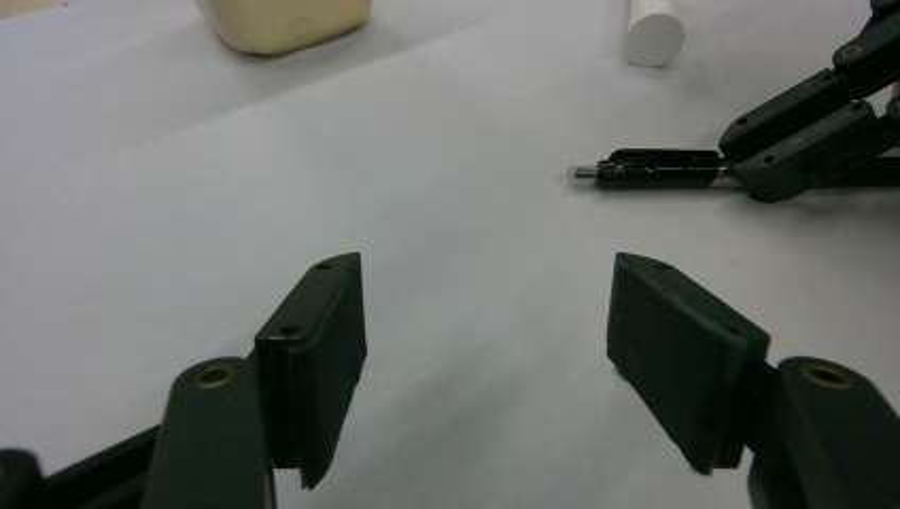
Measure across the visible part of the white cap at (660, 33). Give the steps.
Physical span ≈ 2.6 cm
Endpoints: (627, 33), (684, 33)
Span in the image = 684 - 627 = 57 px
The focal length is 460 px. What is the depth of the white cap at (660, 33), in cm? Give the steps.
Distance from the camera = focal length · physical span / span in the image = 460 · 2.6 / 57 = 21.0 cm
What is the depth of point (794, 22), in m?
0.27
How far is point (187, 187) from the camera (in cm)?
18.2
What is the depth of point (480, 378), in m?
0.13
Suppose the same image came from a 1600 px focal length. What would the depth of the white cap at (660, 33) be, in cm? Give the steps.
Distance from the camera = focal length · physical span / span in the image = 1600 · 2.6 / 57 = 73.0 cm
